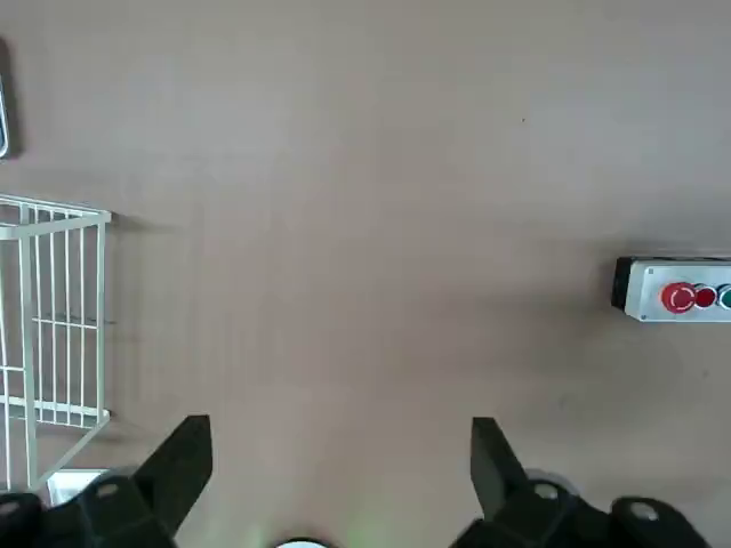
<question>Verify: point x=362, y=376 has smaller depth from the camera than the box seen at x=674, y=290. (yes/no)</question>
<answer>No</answer>
